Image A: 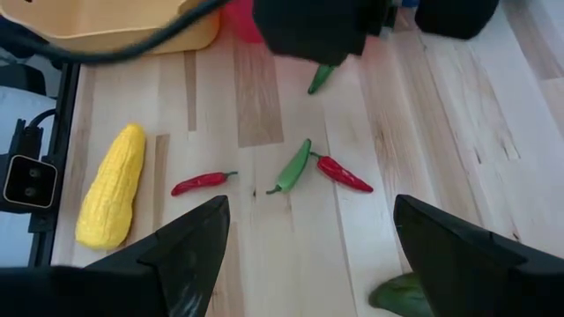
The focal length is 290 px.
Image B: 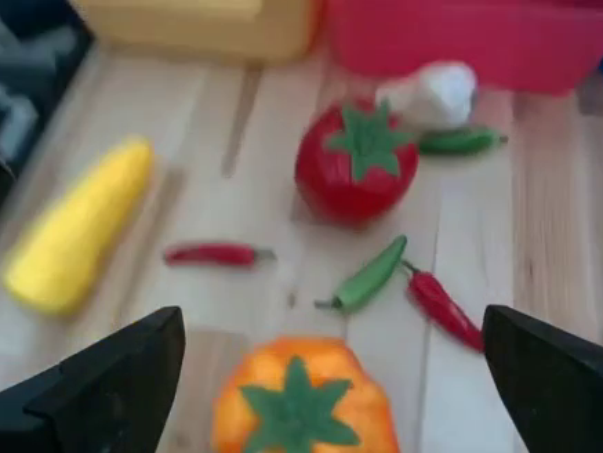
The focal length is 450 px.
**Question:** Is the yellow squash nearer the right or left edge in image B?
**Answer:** left

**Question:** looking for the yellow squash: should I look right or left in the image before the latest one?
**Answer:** left

